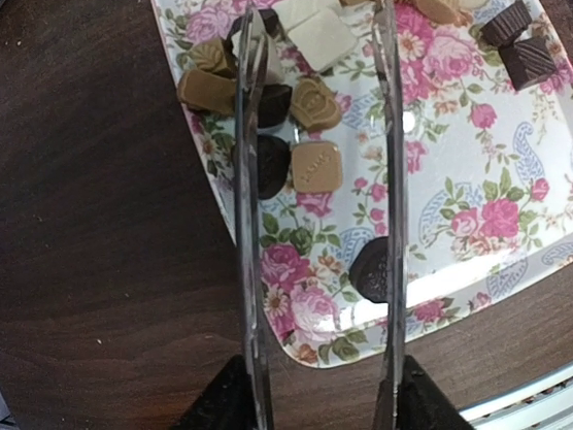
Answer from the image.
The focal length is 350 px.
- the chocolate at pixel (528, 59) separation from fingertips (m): 0.180
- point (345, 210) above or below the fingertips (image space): above
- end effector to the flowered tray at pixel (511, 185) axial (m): 0.097
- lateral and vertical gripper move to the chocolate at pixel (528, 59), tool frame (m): right: 0.112, up: 0.088
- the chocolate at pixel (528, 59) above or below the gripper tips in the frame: above
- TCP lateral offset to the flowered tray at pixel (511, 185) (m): right: 0.106
